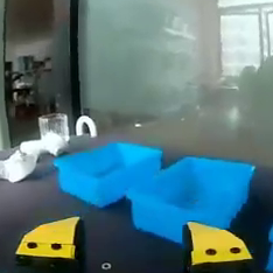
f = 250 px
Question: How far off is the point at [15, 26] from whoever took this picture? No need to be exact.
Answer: 133cm.

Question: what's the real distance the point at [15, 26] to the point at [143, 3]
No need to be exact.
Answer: 111cm.

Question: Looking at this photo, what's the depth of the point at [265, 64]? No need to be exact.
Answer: 45cm.

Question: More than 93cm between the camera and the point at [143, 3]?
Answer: No.

